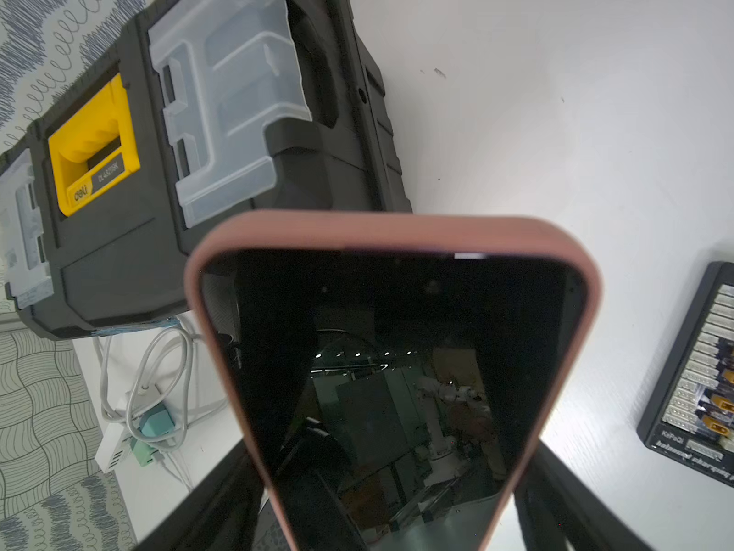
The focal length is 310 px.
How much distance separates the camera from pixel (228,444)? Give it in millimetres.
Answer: 475
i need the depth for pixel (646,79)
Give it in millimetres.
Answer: 233
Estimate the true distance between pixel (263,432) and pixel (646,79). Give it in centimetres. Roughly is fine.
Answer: 35
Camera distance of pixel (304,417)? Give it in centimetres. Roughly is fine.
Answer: 9
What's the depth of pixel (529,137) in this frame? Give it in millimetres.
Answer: 272
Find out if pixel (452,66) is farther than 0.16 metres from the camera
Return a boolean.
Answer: True
